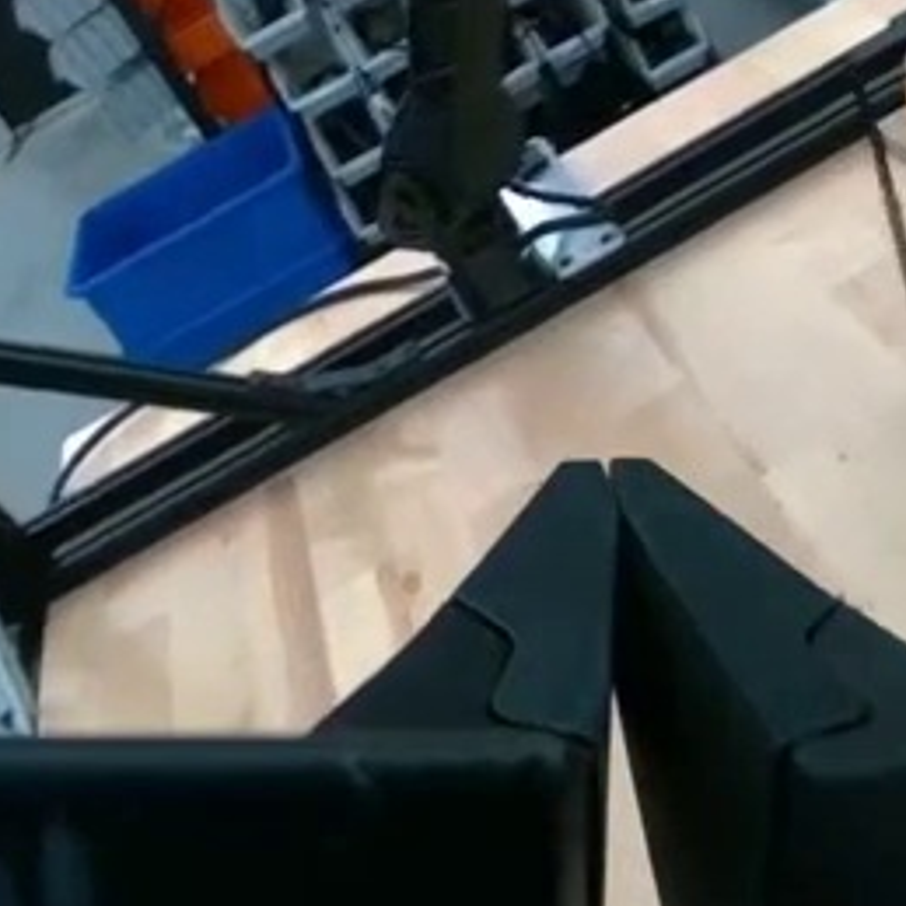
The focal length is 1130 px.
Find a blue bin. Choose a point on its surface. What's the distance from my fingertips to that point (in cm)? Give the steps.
Where the fingertips would meet: pixel (600, 505), depth ≈ 10.9 cm
Blue bin: pixel (211, 250), depth ≈ 223.0 cm
Forward = object depth - fingertip depth = 223.0 - 10.9 = 212.1 cm
Right of the fingertips ≈ -56.1 cm
Down from the fingertips ≈ -14.1 cm
Straight-line distance = √(forward² + right² + down²) = √(212.1² + (-56.1)² + (-14.1)²) = 219.8 cm
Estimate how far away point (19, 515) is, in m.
0.80
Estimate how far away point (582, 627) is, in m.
0.07
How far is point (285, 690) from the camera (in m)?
0.58
